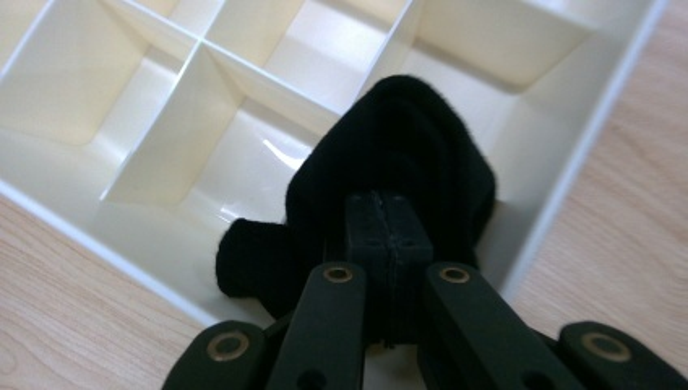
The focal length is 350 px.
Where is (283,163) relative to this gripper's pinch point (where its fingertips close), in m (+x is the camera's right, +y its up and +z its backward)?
(-0.037, 0.021, -0.050)

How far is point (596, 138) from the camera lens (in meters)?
0.156

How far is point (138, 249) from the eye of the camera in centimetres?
9.5

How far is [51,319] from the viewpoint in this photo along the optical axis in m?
0.164

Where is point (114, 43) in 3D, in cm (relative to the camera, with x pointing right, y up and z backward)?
(-10.2, 6.7, -15.6)

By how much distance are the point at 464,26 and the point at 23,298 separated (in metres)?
0.232

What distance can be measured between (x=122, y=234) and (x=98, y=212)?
0.046 ft

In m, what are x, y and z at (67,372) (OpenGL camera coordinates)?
(-0.126, -0.082, -0.161)

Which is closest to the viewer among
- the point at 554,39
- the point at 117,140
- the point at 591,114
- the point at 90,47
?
the point at 591,114

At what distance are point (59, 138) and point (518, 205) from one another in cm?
18.4

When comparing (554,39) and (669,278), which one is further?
(669,278)

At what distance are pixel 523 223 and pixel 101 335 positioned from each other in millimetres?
182

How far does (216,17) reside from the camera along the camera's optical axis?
0.122 m

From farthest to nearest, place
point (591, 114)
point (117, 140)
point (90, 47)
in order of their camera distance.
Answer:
1. point (117, 140)
2. point (90, 47)
3. point (591, 114)

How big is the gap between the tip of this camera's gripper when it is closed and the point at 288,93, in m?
0.051

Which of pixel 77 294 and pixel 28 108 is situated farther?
pixel 77 294

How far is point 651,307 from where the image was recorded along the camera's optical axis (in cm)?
14.6

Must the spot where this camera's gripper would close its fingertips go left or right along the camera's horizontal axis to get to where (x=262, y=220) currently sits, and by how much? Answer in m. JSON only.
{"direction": "left", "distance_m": 0.046}

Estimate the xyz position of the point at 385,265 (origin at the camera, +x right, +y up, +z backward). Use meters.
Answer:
(0.009, -0.016, -0.078)

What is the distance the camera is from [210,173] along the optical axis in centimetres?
16.4

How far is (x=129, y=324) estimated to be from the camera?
161 mm

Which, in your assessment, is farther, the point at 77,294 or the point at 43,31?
the point at 77,294

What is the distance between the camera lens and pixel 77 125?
0.521 feet

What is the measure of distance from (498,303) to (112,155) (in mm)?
179

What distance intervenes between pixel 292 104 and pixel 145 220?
67 millimetres

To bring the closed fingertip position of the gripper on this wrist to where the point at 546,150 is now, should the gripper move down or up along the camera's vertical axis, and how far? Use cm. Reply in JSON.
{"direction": "up", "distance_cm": 1.9}

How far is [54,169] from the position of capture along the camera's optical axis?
12.4 centimetres
